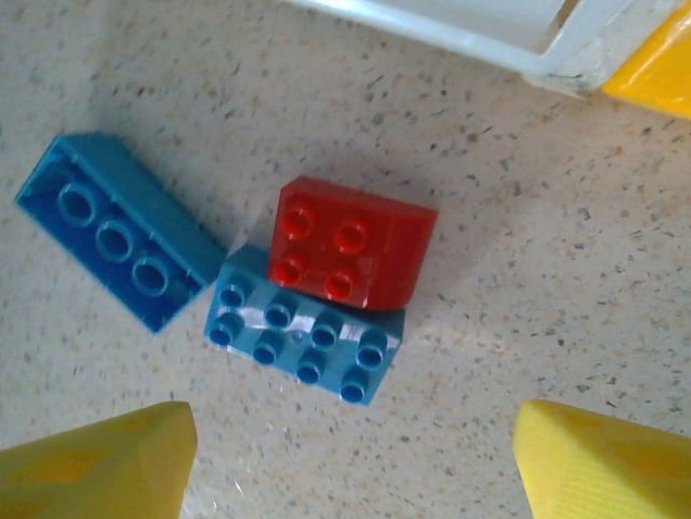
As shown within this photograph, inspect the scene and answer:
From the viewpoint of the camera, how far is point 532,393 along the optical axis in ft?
0.51

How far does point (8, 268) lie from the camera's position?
0.589 ft

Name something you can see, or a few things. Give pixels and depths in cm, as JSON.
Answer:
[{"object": "red brick", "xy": [348, 244], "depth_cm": 12.4}, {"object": "white bin", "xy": [465, 26], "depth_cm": 8.9}, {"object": "studded light blue brick", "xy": [304, 336], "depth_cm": 14.2}]

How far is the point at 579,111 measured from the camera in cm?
12.0

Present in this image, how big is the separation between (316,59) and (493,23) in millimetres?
58

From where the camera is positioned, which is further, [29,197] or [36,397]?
[36,397]

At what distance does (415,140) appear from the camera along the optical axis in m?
0.13

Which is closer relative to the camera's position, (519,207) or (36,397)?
(519,207)

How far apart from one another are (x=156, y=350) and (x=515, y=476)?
159 millimetres

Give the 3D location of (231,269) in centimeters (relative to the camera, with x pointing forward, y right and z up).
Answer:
(13.8, -3.7, -0.3)

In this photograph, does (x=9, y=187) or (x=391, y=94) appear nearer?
(x=391, y=94)

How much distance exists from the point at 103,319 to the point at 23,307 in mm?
40

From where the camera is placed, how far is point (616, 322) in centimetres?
14.1

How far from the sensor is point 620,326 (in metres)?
0.14

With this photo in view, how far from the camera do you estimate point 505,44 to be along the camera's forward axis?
8.9cm

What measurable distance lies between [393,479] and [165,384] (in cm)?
10.9

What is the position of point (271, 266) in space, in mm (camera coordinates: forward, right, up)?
(134, -23, -2)

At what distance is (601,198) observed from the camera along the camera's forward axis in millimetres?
128
